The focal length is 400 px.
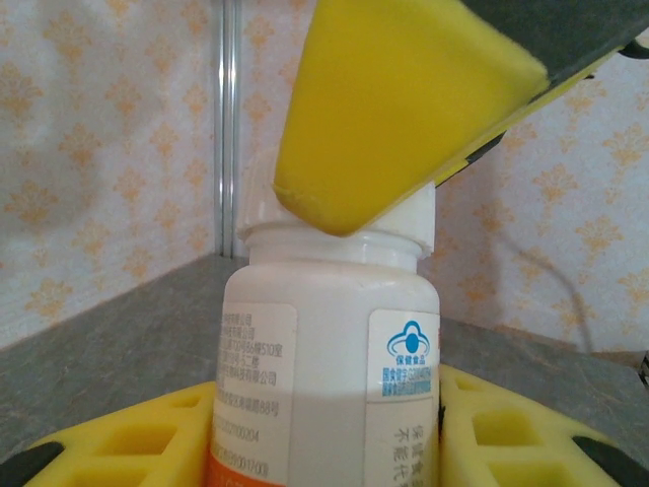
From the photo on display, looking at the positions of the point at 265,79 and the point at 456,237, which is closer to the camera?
the point at 456,237

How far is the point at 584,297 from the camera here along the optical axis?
1.944ft

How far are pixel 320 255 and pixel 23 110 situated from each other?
516 millimetres

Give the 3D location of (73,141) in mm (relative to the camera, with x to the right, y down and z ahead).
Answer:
(-308, -129, 495)

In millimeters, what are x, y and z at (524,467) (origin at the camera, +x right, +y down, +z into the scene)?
(28, 30, 54)

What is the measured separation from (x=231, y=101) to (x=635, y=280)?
698 millimetres

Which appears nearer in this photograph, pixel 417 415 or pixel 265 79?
pixel 417 415

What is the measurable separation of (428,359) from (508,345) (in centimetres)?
56.8

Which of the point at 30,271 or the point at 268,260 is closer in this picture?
the point at 268,260

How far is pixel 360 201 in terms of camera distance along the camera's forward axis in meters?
0.062

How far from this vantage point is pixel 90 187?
20.86 inches

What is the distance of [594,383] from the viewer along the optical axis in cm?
49.6

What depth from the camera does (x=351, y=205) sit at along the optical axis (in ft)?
0.205

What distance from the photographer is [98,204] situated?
54.7cm

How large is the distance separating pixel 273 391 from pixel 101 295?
1.987ft

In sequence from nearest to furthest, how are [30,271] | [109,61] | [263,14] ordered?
1. [30,271]
2. [109,61]
3. [263,14]

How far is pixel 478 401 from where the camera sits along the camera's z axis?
0.070 m

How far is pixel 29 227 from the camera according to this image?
46.8 centimetres

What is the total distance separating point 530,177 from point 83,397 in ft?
2.061

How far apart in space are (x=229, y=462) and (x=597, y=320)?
2.262 feet

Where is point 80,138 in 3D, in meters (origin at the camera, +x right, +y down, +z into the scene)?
(-0.304, -0.135, 0.502)

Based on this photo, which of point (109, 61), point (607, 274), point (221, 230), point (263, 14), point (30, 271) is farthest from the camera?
point (221, 230)

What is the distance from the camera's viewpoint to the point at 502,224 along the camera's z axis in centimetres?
61.0
